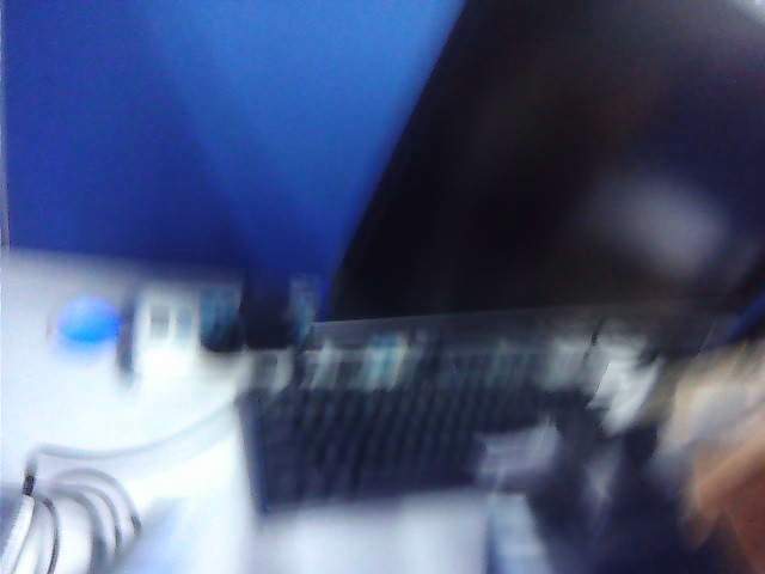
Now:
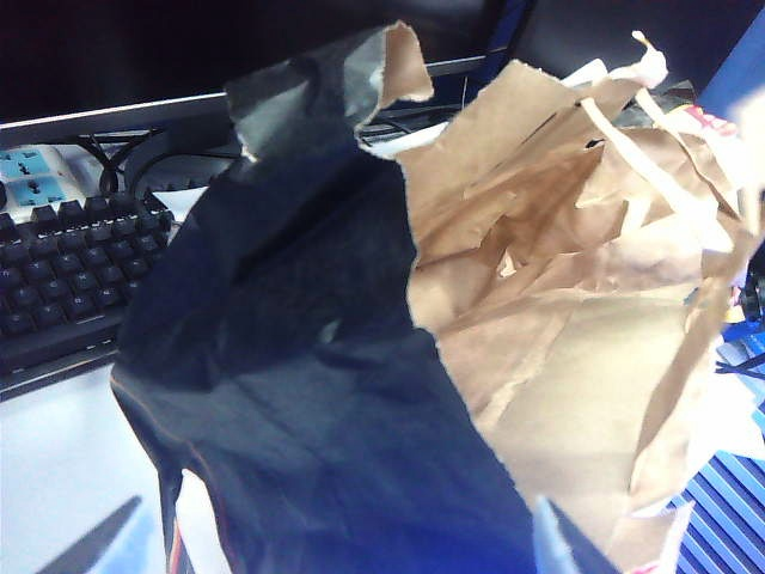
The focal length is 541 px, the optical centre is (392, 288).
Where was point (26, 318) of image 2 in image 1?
[359, 461]
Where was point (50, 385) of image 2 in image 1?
[355, 516]
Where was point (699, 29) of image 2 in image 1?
out of view
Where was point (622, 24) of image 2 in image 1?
out of view
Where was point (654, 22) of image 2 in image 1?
out of view
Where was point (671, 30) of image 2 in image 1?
out of view
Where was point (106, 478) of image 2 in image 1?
out of view
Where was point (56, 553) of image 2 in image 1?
out of view
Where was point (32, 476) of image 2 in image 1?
out of view
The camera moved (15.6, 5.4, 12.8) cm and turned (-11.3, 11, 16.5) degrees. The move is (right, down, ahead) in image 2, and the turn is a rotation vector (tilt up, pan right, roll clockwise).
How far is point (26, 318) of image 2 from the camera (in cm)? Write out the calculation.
Same point in image 1: (359, 461)
Lens distortion: small
With the camera's turn undone = (359, 461) rotated by (11.3, -11, -16.5) degrees = (292, 369)
Parallax in x = 292 − 26 = 266 px
Pixels from centre = 292 − 392 = -100 px
Depth = (focal length × move right − pixels from centre × move ahead) ÷ parallax = (541 × 15.6 − (-100) × 12.8) ÷ 266 = (8439.6 − (-1280)) ÷ 266 = 9719.6 ÷ 266 = 36.5 cm
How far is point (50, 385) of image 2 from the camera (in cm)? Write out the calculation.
Same point in image 1: (355, 516)
Lens distortion: small
With the camera's turn undone = (355, 516) rotated by (11.3, -11, -16.5) degrees = (304, 418)
Parallax in x = 304 − 50 = 254 px
Pixels from centre = 304 − 392 = -88 px
Depth = (focal length × move right − pixels from centre × move ahead) ÷ parallax = (541 × 15.6 − (-88) × 12.8) ÷ 254 = (8439.6 − (-1126.4)) ÷ 254 = 9566 ÷ 254 = 37.7 cm
